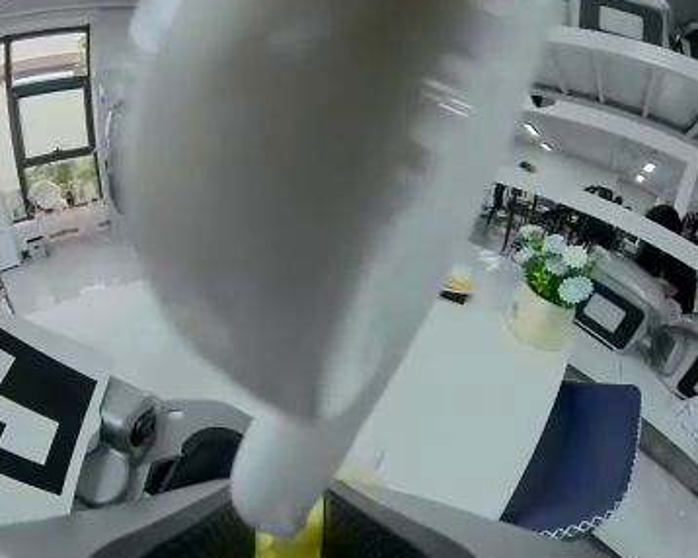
Which is the closer of the two, pixel [488, 492] or pixel [517, 367]?
pixel [488, 492]
I need the actual distance from pixel [443, 480] to pixel [182, 387], not the on-screen one. (Unit: inches) Just the number.
10.9
Pixel [459, 356] — depth in inches? Just the number.
15.8
